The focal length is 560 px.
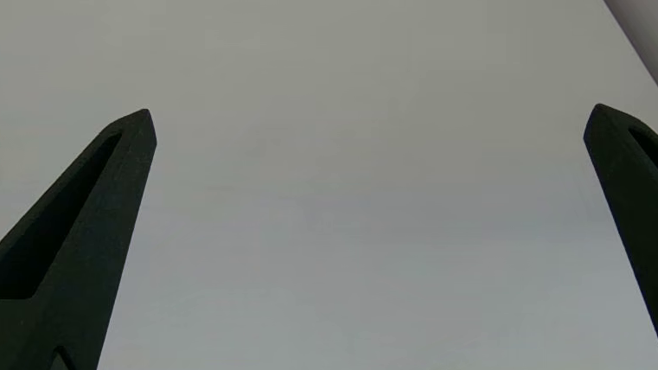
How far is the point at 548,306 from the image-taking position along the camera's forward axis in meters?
0.35

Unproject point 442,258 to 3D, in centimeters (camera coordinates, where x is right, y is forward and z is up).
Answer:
(7.3, 36.8, -4.7)

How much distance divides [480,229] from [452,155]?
72 mm

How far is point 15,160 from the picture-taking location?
0.42 meters

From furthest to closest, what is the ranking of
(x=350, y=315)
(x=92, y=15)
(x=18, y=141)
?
(x=92, y=15) > (x=18, y=141) > (x=350, y=315)

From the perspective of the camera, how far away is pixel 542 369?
1.049ft

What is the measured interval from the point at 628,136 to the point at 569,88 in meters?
0.42

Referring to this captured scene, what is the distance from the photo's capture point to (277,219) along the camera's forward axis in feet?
1.27

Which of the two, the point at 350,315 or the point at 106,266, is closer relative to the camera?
the point at 106,266

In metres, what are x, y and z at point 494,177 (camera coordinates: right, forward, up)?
(0.123, 0.419, 0.006)

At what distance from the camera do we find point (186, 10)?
0.57 meters

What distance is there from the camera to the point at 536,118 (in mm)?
466

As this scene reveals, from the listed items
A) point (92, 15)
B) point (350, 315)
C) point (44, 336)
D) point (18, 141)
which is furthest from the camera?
point (92, 15)

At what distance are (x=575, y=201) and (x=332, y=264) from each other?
7.26 inches

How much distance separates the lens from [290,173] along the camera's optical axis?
0.42 meters

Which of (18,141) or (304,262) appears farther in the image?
(18,141)

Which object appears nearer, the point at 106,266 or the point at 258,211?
the point at 106,266

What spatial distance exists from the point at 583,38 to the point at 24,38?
1.808 feet

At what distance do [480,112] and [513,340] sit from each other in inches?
8.06

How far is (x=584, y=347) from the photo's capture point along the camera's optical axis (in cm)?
33.0

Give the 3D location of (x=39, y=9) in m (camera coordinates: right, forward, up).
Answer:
(-0.305, 0.567, 0.185)

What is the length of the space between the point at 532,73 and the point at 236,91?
0.27 m

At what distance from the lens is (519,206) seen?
0.40 metres
